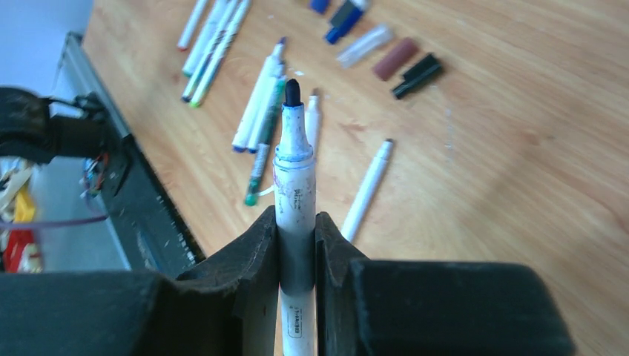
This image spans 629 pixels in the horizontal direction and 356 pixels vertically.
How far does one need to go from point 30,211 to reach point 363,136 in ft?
2.825

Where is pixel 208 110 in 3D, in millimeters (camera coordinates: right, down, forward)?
(-112, -71, 347)

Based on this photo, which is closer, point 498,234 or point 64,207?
point 498,234

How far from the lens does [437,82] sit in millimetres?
202

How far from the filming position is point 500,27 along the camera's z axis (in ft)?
0.597

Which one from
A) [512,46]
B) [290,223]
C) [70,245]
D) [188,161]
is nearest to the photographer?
[290,223]

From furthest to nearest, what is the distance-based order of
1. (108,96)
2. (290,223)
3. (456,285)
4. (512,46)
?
1. (108,96)
2. (512,46)
3. (290,223)
4. (456,285)

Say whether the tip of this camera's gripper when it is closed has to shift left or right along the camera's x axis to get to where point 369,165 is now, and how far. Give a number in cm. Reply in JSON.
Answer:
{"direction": "right", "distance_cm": 4.8}

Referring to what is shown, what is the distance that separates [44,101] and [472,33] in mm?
523

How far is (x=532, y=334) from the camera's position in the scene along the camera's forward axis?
0.099ft

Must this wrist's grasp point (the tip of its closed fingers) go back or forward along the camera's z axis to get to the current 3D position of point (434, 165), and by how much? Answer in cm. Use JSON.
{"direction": "forward", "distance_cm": 5.2}

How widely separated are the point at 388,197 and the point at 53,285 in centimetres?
20.2

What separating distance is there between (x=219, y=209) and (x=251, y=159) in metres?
0.067

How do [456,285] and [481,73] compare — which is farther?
[481,73]

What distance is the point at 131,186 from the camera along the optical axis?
44.3 cm

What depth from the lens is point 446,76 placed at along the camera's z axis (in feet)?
0.653

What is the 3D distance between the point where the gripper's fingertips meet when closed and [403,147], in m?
0.101

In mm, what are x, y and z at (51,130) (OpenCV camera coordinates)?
(-354, -62, 429)

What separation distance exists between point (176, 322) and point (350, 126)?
0.700ft

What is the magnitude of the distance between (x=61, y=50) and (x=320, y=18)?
2.191 feet

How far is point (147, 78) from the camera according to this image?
436 mm

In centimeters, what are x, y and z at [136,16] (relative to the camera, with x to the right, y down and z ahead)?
(-25.9, -23.5, 46.5)

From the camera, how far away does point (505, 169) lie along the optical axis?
0.584 ft

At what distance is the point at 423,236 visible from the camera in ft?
0.669

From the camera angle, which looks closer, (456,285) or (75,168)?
(456,285)

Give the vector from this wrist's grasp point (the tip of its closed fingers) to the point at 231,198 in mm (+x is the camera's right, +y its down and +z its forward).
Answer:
(-74, 4, 170)

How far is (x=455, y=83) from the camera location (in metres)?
0.196
